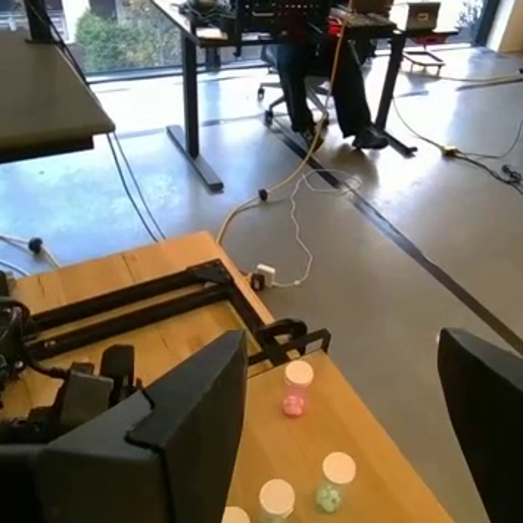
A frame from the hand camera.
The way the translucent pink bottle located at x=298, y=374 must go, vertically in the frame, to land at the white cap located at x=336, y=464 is down.
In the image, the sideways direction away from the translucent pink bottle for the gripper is right.
